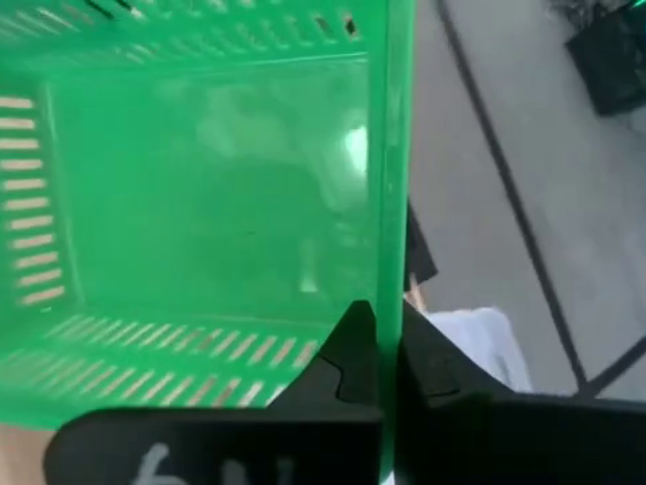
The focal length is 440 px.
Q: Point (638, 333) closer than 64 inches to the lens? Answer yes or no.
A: No.
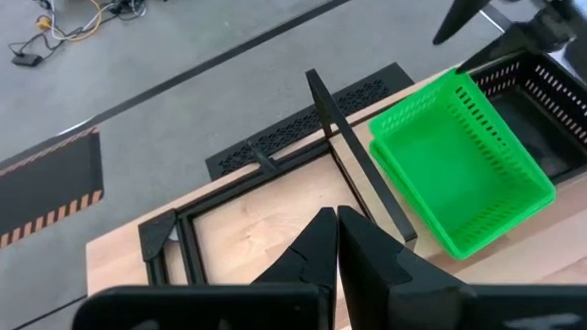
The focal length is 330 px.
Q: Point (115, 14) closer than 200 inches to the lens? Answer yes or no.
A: Yes.
